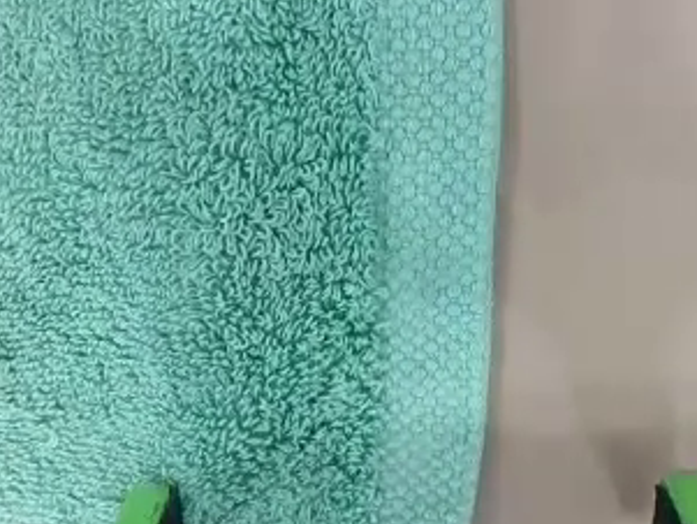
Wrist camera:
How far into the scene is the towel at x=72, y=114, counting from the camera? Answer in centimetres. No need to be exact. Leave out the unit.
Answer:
13
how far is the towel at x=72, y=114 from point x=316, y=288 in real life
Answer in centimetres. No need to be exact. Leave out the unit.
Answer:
5
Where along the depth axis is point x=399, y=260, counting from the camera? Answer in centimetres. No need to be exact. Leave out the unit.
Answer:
13
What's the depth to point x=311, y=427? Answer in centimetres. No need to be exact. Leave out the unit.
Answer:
14
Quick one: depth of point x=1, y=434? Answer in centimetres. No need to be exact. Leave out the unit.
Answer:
15
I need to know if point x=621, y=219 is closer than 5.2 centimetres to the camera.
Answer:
No
